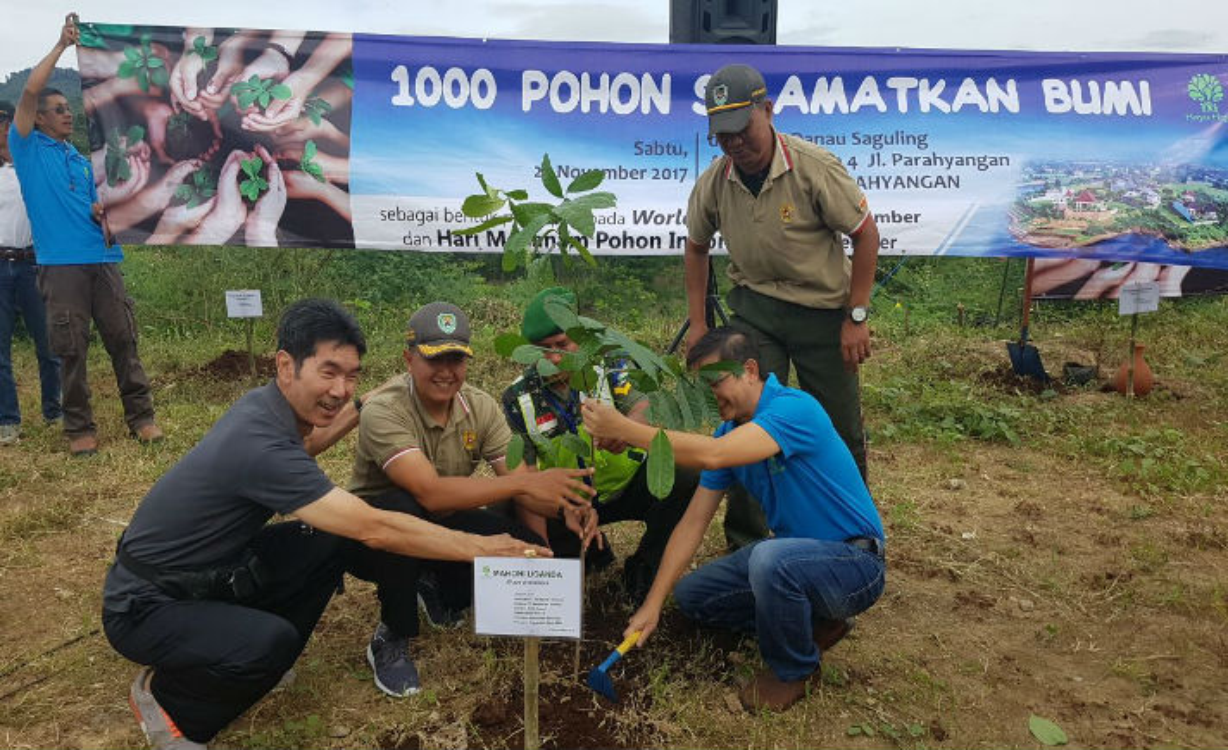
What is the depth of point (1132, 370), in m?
5.742
